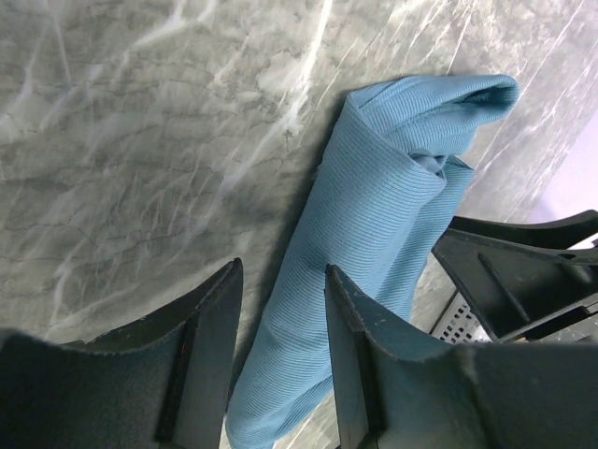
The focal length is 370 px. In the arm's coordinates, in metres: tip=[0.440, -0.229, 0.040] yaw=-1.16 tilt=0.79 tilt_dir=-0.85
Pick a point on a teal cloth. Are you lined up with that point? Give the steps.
Teal cloth: pixel (391, 182)
Where the gripper would land if lowered straight down: (246, 240)
Gap right in the image: about 0.043 m
Gap up in the image: about 0.030 m
Image right, in the arm's axes = (cos(yaw), sin(yaw)) = (cos(-1.16), sin(-1.16)) = (0.399, -0.917)
Image up, in the arm's axes = (-sin(yaw), cos(yaw)) = (0.917, 0.399)
Move = gap right * image right + gap up * image up = 0.043 * (0.399, -0.917) + 0.030 * (0.917, 0.399) = (0.045, -0.027) m
Target = tip + move = (0.440, -0.229) + (0.045, -0.027) = (0.485, -0.256) m
Distance to move = sqrt(0.045^2 + (-0.027)^2) = 0.052 m
Lined up (within 0.02 m)? 0.052 >= 0.02, so no
